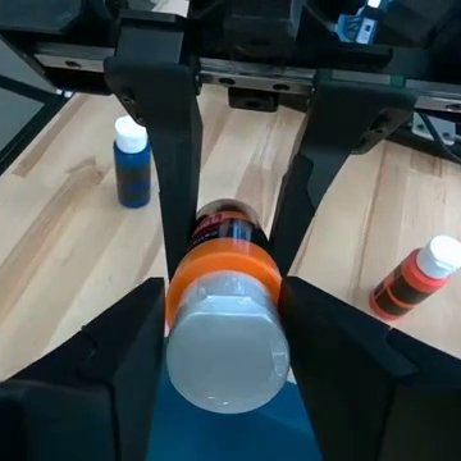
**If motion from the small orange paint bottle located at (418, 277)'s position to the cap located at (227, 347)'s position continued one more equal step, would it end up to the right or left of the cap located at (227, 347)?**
left

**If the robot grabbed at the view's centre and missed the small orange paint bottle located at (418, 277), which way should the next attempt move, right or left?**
right

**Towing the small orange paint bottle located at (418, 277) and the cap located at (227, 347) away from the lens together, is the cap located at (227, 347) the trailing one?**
yes

